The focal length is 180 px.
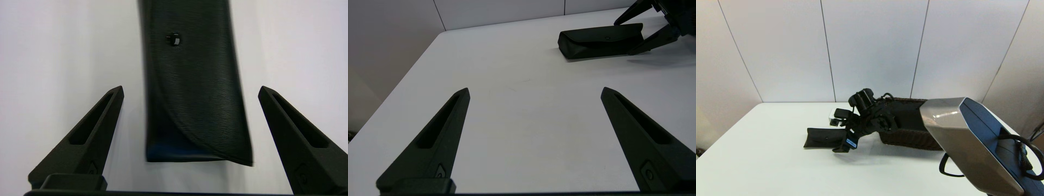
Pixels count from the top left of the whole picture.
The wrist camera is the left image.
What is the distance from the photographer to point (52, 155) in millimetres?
71

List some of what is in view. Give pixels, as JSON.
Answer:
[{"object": "snap button", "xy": [173, 39]}]

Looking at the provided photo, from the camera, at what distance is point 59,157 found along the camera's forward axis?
0.071 m

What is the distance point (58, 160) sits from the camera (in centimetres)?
7.0
